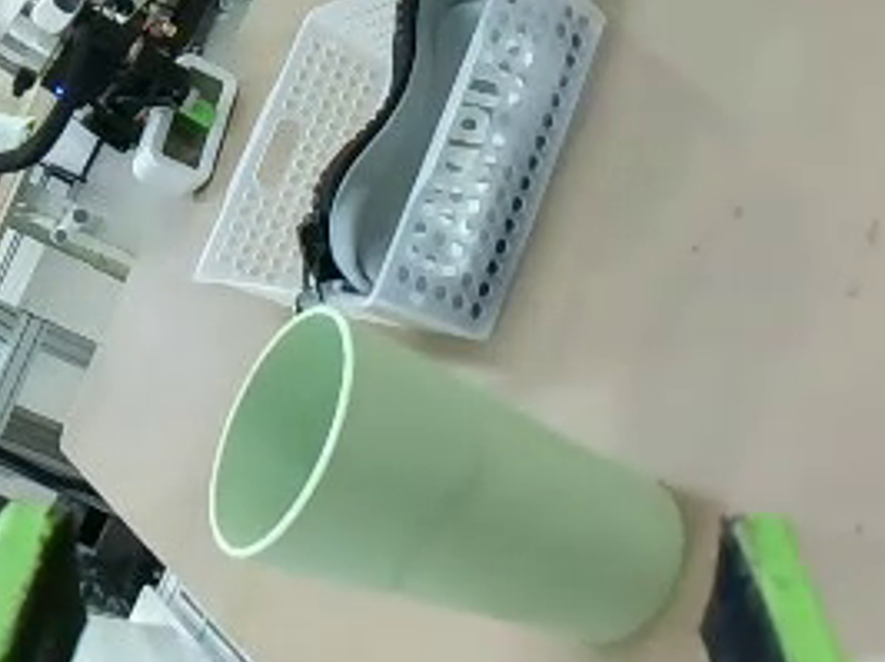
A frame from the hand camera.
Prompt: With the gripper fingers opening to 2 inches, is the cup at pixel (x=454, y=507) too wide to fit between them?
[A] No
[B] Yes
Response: B

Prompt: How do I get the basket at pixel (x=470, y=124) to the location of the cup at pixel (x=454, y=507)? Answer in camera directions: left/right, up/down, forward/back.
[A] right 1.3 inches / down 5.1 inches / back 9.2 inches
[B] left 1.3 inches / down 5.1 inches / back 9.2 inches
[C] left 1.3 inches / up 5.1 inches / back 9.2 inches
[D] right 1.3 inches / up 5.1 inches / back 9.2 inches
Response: B

